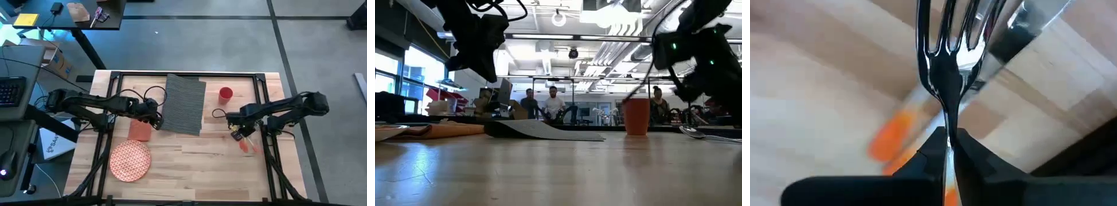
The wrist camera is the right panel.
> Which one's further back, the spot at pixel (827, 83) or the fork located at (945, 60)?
Looks like the spot at pixel (827, 83).
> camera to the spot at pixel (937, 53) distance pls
That's 9.1 centimetres.
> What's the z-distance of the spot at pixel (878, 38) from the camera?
The spot at pixel (878, 38) sits about 10.0 centimetres away.
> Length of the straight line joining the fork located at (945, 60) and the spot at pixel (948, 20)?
1.7 centimetres
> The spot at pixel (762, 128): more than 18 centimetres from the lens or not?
no
